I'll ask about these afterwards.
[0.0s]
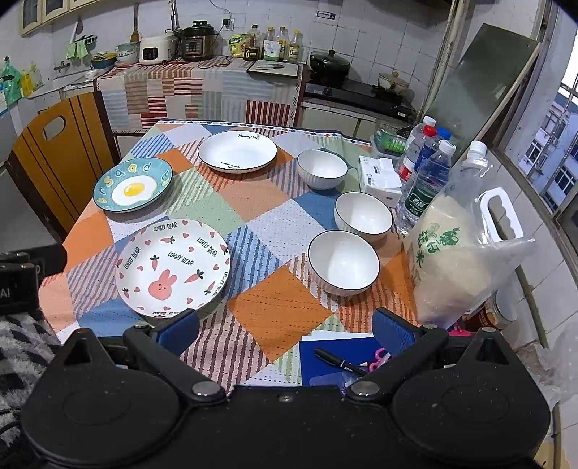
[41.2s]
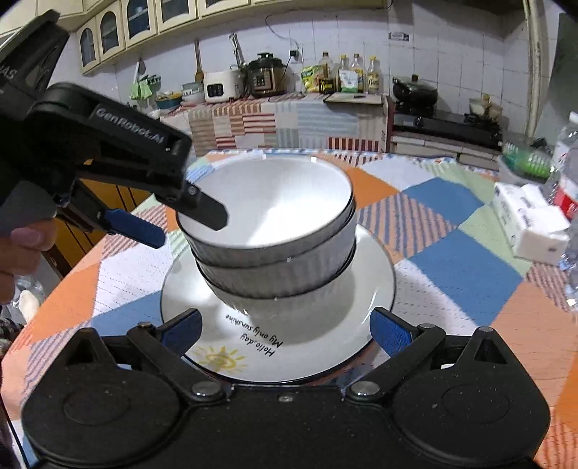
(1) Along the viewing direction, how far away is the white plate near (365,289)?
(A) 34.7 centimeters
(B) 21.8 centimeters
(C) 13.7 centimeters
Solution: B
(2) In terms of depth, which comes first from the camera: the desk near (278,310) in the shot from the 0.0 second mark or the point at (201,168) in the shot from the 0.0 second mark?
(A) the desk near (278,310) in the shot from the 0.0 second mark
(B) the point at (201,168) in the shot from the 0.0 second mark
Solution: A
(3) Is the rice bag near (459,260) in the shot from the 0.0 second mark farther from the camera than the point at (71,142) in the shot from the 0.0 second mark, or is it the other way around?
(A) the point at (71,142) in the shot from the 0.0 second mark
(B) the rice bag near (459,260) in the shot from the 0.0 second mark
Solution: A
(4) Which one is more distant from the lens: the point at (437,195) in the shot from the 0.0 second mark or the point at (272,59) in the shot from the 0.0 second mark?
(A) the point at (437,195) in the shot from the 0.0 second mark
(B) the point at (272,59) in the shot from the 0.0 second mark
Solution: B
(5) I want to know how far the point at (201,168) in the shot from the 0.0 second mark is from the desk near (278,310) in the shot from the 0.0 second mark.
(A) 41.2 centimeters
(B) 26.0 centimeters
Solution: A
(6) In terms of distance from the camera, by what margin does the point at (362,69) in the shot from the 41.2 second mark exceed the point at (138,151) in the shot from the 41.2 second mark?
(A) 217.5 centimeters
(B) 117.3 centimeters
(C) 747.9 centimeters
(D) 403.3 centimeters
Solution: B
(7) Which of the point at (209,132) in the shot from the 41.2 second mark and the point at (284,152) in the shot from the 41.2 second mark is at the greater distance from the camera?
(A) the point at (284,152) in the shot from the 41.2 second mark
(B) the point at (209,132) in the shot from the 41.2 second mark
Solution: B
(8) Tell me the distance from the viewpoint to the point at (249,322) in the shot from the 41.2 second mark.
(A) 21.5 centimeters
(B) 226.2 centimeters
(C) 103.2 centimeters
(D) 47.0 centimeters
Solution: A
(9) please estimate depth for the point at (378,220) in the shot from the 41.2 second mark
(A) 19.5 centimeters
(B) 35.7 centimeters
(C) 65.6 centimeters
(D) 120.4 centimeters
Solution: B
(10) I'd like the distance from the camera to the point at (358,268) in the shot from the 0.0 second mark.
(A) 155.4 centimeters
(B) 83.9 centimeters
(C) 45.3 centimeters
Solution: C
